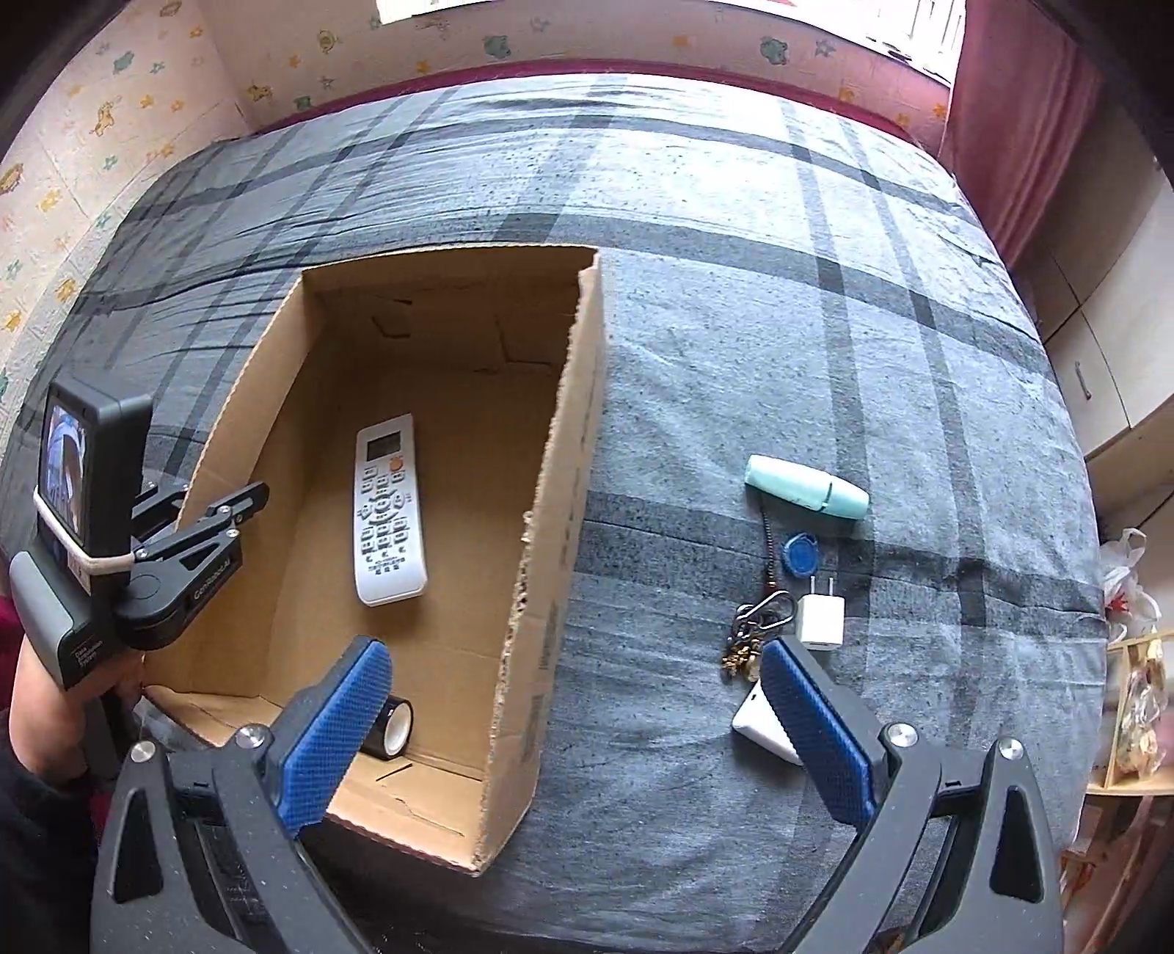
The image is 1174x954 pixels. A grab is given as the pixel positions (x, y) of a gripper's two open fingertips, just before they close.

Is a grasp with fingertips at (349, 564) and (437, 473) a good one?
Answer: No

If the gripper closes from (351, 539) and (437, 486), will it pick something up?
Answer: Yes

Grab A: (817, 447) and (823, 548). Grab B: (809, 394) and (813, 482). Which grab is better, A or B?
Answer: A

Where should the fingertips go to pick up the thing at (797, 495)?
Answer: [[807, 542], [817, 450]]

